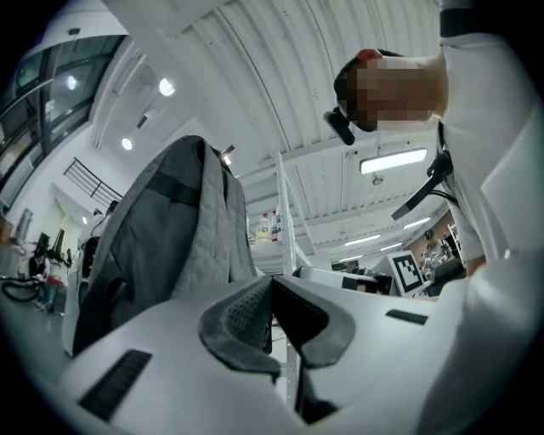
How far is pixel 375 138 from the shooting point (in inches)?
47.92

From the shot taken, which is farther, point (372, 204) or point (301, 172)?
point (372, 204)

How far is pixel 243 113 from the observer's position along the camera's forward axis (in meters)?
1.205

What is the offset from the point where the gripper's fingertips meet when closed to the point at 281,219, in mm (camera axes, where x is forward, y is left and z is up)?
(363, -27, 40)

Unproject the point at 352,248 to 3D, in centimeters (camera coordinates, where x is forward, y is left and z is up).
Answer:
(431.4, -301.6, -123.5)

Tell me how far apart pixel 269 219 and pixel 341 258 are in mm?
5339

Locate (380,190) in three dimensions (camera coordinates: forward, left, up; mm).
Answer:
(2165, -2227, 521)

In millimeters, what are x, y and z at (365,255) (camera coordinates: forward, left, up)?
(4749, -4030, -1720)

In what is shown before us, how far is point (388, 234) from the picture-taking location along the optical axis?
360.9 cm

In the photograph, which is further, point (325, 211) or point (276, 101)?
point (325, 211)

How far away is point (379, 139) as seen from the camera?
4.000 feet

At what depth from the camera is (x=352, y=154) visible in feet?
5.218

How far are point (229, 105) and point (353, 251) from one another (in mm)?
5582

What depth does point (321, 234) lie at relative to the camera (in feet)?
11.322

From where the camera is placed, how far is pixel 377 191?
7.159ft

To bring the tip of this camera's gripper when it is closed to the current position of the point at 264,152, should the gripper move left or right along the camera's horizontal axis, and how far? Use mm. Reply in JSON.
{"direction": "left", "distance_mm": 112}

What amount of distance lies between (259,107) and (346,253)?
17.528 feet

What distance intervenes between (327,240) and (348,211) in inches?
54.74

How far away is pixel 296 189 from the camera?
2.185 metres

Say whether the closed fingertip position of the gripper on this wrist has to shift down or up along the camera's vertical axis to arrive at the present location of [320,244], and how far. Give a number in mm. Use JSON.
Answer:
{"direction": "down", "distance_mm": 881}

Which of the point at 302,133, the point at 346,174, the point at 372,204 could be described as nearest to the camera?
the point at 302,133

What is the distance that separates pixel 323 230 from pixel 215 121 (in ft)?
10.769

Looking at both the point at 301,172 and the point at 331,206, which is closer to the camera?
the point at 301,172

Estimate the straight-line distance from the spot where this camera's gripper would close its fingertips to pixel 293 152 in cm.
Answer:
172.8

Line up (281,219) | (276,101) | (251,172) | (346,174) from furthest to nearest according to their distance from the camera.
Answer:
(346,174) → (276,101) → (251,172) → (281,219)

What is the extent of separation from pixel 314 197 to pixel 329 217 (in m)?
0.805

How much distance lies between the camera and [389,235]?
375.7cm
